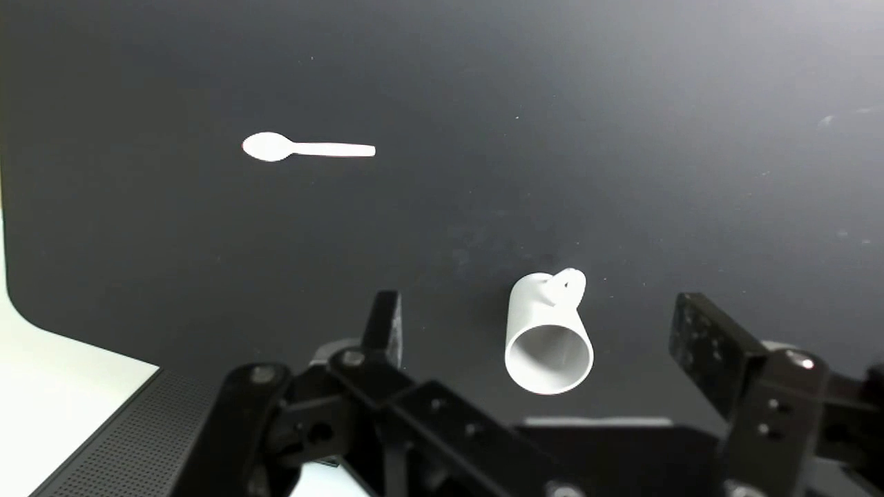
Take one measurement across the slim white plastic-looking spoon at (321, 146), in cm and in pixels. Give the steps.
Actual size ≈ 15.2 cm
Edge pixels: (242, 146), (373, 146)
Size in pixels = 373 − 242 = 131 px
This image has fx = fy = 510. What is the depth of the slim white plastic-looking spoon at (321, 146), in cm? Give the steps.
Distance from the camera = focal length × actual size / size in pixels = 510 × 15.2 / 131 = 59.2 cm
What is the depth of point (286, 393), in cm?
10.5
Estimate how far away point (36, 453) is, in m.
0.99
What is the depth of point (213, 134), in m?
0.58
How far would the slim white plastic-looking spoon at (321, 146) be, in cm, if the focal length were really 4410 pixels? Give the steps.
Distance from the camera = focal length × actual size / size in pixels = 4410 × 15.2 / 131 = 511.7 cm
